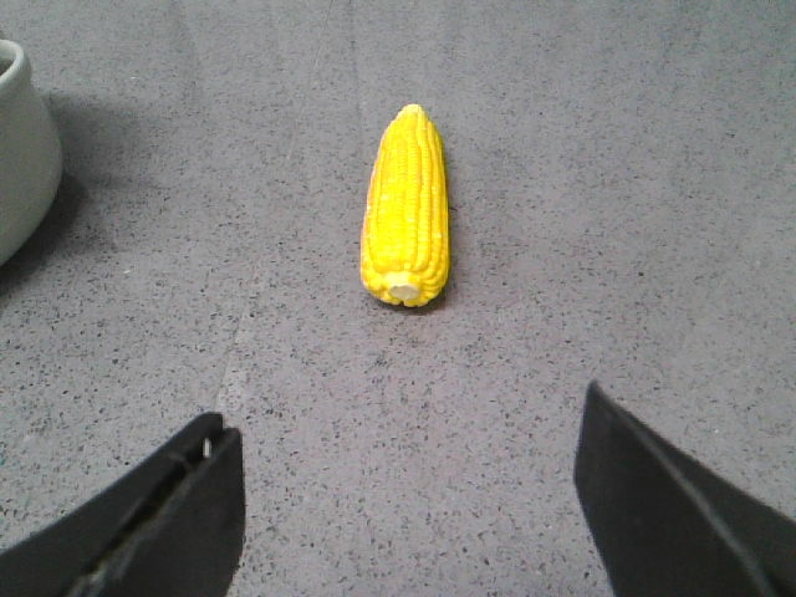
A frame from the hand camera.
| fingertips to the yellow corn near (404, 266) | 0.219 m |
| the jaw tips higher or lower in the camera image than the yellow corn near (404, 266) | lower |
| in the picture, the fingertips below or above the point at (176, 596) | above |
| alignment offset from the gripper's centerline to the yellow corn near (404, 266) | 0.001 m right, 0.037 m down |
